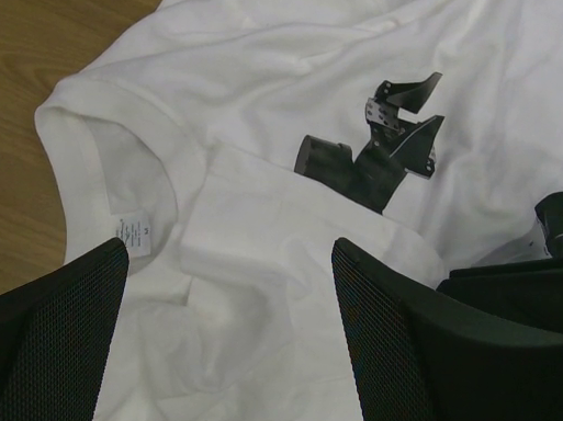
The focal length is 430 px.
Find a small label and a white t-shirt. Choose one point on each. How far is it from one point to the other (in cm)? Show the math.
Small label: at (134, 225), depth: about 27.8 cm
White t-shirt: at (266, 49), depth: about 30.6 cm
Gap across the image: about 15.1 cm
Depth gap = 30.6 - 27.8 = 2.8 cm
Straight-line distance = sqrt(gap across the image^2 + depth gap^2) = sqrt(15.1^2 + 2.8^2) = 15.4 cm
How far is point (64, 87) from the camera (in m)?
0.269
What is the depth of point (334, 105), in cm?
30.9
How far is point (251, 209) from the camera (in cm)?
29.1
